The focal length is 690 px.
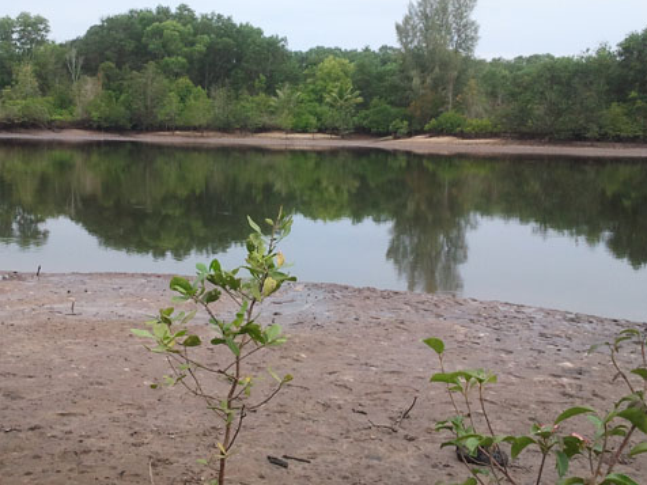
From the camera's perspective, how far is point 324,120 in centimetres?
6931

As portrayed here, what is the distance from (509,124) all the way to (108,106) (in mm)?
36438

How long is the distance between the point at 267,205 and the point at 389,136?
50.0 m

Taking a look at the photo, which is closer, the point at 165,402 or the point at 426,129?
the point at 165,402

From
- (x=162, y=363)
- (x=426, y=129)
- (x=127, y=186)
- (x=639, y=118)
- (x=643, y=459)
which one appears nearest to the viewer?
(x=643, y=459)

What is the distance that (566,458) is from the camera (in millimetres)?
1664

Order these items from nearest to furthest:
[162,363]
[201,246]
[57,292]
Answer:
1. [162,363]
2. [57,292]
3. [201,246]

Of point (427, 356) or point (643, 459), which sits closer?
point (643, 459)

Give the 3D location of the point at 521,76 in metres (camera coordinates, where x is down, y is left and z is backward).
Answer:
(-13.39, -15.86, -56.43)

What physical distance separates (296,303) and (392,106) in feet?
202

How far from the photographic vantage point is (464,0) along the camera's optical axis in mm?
67139

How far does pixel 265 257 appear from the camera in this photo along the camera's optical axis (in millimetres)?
2092

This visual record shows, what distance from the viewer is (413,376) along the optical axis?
5.59m

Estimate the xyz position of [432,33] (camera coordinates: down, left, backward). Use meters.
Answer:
(-19.97, -10.38, -65.91)

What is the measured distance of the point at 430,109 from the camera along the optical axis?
6378cm

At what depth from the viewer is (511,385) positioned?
5.56 meters

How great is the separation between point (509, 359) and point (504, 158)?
41.2 m

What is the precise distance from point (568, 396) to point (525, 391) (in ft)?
1.00

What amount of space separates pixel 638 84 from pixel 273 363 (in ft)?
178

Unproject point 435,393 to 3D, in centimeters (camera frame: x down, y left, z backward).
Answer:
(111, -82, -523)

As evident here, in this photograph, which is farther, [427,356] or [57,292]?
[57,292]

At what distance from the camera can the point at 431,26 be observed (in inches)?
2608

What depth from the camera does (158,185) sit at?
77.1ft
